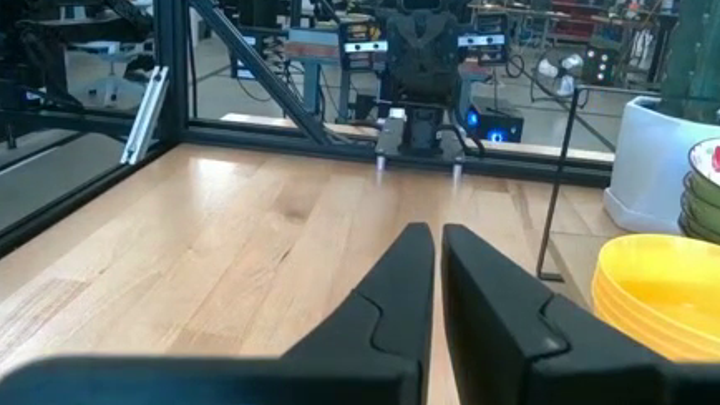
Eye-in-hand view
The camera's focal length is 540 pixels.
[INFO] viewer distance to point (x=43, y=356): 317 mm.
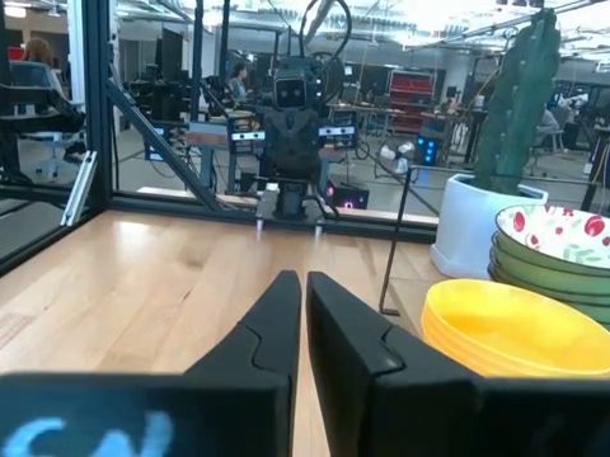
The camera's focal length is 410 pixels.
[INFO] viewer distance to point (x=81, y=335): 332 mm.
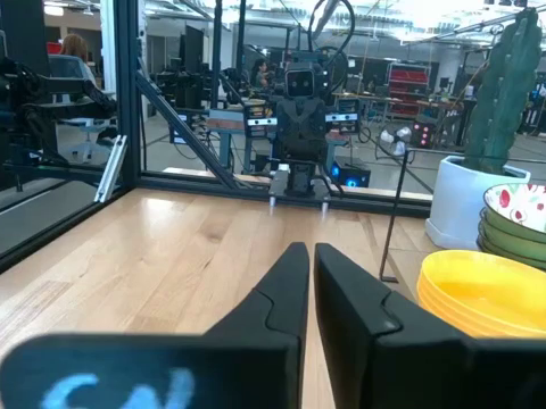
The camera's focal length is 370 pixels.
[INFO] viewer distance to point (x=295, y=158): 585 mm.
